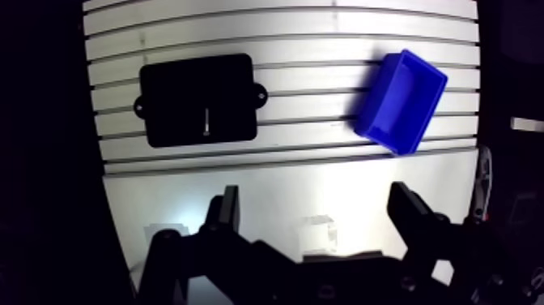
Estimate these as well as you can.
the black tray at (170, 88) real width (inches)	5.9
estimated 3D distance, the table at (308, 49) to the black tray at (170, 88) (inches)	9.8
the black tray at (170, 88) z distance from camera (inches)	20.4
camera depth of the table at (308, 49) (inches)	20.3
